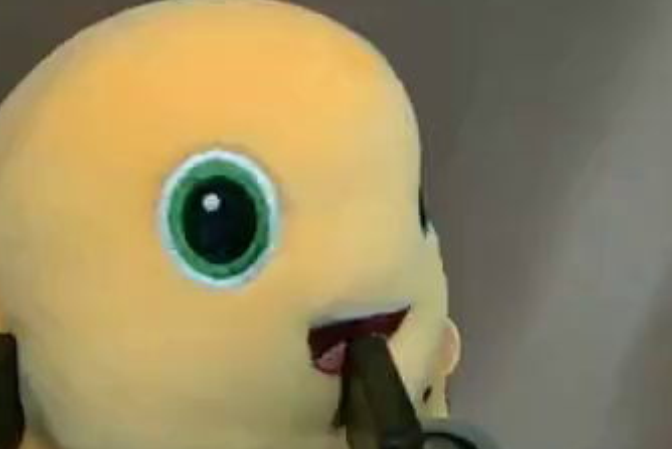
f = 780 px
hand move to the yellow doll seen at [188, 212]:
Right: 0 cm, up: 4 cm, back: 2 cm.
